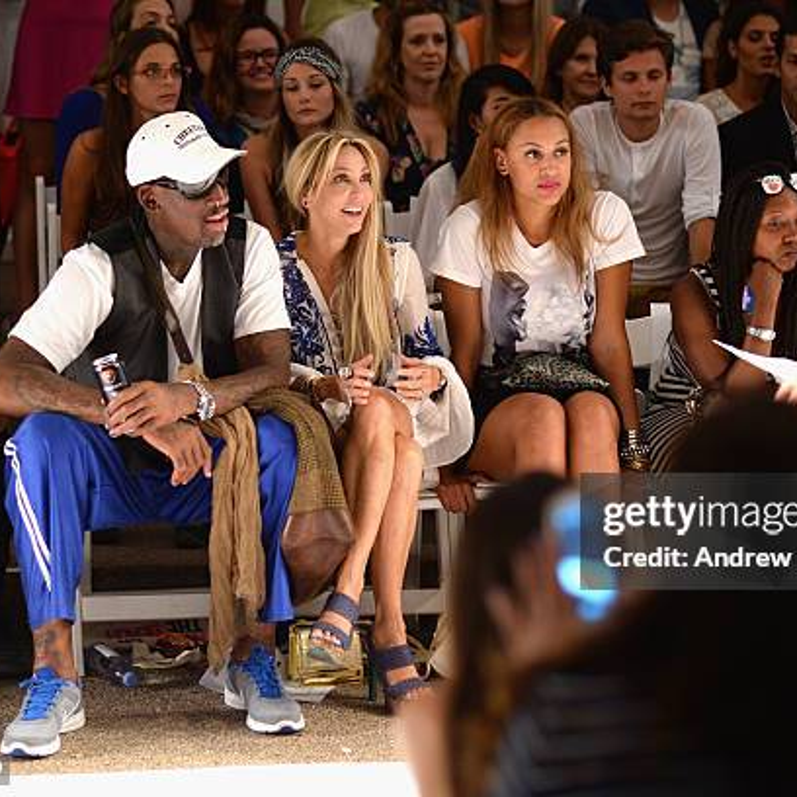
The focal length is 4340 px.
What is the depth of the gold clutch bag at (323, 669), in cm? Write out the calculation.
Endpoints: (286, 655), (364, 655)
Physical size ≈ 16.4 cm
Size in pixels = 364 − 286 = 78 px
Distance = focal length × physical size / size in pixels = 4340 × 16.4 / 78 = 912.5 cm
